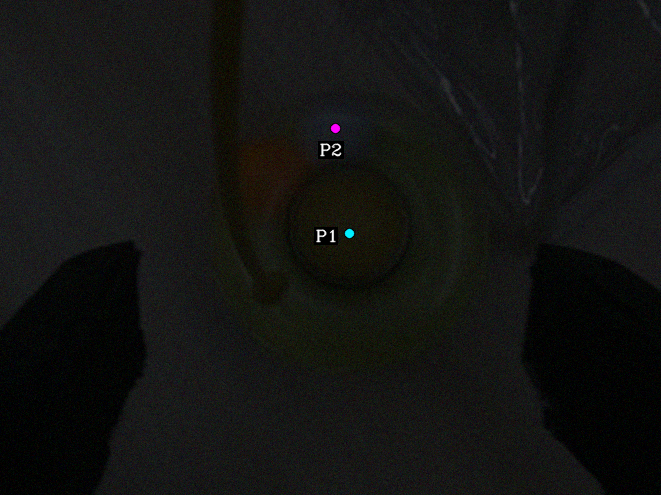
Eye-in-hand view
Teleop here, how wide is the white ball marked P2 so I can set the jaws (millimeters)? 22 millimeters.
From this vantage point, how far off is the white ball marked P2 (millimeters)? 189 millimeters.
